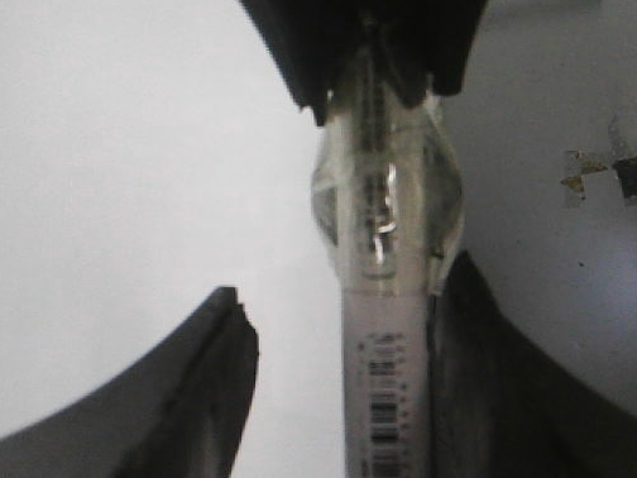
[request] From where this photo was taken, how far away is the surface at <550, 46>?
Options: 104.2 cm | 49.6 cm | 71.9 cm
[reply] 104.2 cm
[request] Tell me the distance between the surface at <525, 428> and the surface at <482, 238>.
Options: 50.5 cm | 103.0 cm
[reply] 103.0 cm
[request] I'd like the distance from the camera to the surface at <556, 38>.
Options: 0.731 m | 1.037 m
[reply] 1.037 m
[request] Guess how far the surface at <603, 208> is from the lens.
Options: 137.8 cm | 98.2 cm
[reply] 98.2 cm
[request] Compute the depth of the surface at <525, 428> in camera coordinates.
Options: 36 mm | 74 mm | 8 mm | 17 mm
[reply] 74 mm
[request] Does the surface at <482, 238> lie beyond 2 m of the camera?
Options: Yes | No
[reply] No
